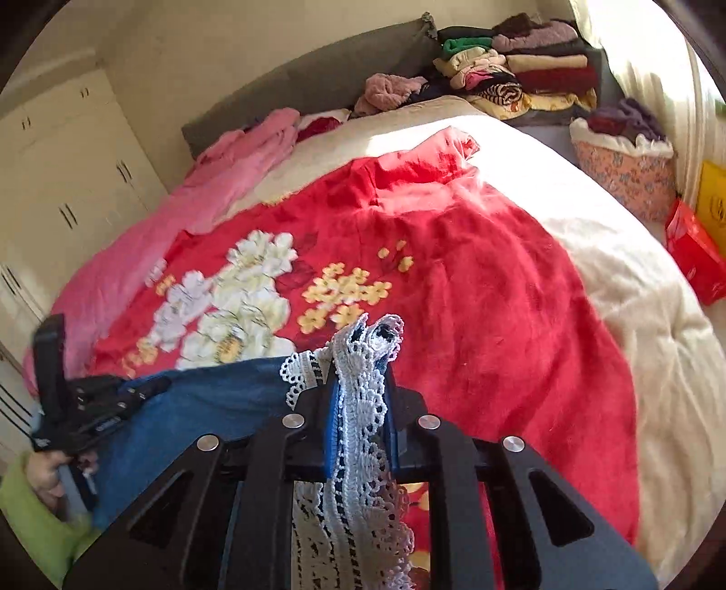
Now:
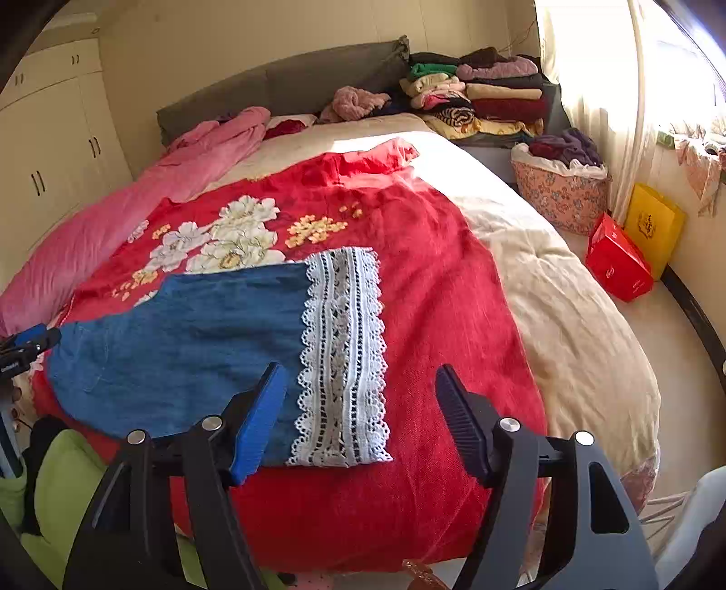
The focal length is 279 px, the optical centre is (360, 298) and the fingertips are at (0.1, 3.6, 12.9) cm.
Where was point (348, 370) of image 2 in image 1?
out of view
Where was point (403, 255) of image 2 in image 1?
[489, 384]
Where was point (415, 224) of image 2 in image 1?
[506, 301]
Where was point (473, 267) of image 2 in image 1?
[603, 409]
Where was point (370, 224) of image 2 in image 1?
[428, 300]
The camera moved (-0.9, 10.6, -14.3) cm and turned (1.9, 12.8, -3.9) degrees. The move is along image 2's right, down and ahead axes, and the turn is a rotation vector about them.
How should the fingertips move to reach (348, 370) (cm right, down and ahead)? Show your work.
Match in image 1: out of view, so can't triangulate
Depth by eye ≈ 19.5 cm
Right of the camera = (x − centre x) × depth / focal length = (348 − 360) × 19.5 / 279 = -0.8 cm
Down from the camera = (y − centre y) × depth / focal length = (370 − 298) × 19.5 / 279 = 5.0 cm
Offset = (right, down, depth) − fingertips = (-0.8, 5.0, 19.5) − (0.1, 3.6, 12.9) = (-0.9, 1.4, 6.6) cm
Would closing now pinch that exact spot? no
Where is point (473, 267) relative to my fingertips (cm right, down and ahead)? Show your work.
Match in image 1: (603, 409)
Lens distortion: too large to triangulate
Depth by eye ≈ 26.7 cm
Right of the camera ≈ 11.5 cm
Down from the camera ≈ -3.2 cm
Offset = (right, down, depth) − fingertips = (11.5, -3.2, 26.7) − (0.1, 3.6, 12.9) = (11.4, -6.8, 13.8) cm
Would closing now pinch that exact spot? no
